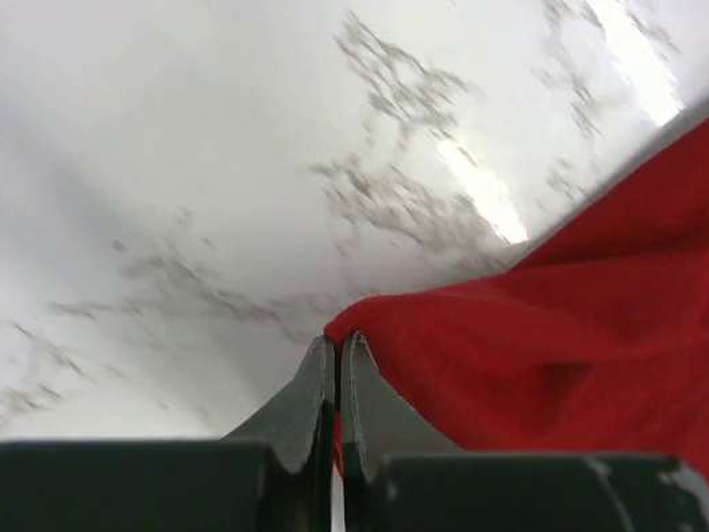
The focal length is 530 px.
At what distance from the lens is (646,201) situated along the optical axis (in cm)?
20.7

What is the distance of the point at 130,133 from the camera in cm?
17.9

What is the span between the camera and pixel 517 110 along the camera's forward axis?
200 millimetres

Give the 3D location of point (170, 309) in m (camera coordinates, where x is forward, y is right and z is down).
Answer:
(0.192, -0.067, 0.016)

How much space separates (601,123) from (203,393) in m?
0.18

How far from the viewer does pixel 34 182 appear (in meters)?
0.18

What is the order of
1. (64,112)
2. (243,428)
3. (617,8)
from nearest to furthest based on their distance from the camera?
(243,428), (64,112), (617,8)

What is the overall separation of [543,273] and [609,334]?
0.109 feet

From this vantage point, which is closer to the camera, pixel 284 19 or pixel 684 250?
pixel 284 19

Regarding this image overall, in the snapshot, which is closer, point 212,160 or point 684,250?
point 212,160

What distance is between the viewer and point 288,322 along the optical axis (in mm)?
200

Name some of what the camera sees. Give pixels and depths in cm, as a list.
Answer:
- shirt [582,322]: 19.7 cm

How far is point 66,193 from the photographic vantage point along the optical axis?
0.586 ft

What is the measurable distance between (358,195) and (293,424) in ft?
0.40

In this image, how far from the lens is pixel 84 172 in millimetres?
178

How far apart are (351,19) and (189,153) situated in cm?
7.2

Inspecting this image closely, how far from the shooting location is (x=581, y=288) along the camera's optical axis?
201 millimetres

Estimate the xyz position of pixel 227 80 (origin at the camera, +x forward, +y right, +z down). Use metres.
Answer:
(0.181, -0.043, -0.063)
